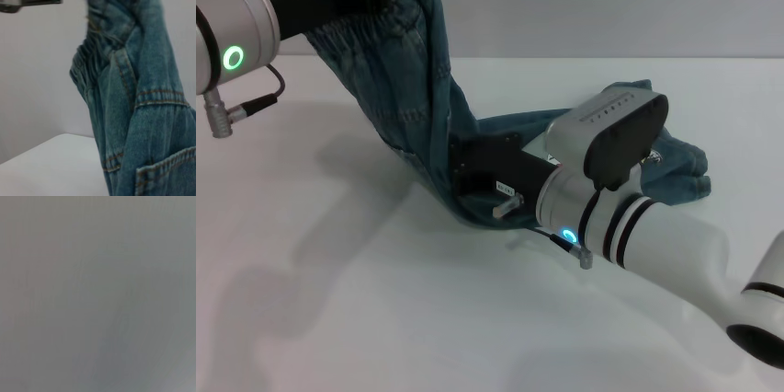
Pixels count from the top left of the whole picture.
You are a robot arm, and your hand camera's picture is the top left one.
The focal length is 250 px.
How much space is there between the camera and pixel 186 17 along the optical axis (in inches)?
16.22

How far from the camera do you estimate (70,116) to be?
0.726 metres

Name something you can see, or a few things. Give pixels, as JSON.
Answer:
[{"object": "gathered waistband", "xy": [90, 61]}, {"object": "shorts", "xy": [143, 114]}]

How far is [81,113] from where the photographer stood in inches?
27.33

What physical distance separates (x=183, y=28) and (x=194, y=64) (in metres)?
0.065

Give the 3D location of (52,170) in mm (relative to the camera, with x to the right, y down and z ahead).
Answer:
(-102, 162, 554)

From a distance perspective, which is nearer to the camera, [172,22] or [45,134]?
[172,22]

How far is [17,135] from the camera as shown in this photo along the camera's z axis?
91.9 centimetres

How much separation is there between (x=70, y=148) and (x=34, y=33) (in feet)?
1.097

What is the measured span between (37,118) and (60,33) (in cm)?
30.8

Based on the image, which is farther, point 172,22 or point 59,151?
point 59,151

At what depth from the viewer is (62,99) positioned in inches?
28.40

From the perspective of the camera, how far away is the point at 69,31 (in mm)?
629

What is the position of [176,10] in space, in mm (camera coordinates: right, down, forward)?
(132, -149, 419)

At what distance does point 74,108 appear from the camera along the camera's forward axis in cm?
70.3

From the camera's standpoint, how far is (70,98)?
2.298 feet

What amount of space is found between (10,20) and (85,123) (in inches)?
14.80

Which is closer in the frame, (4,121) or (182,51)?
(182,51)
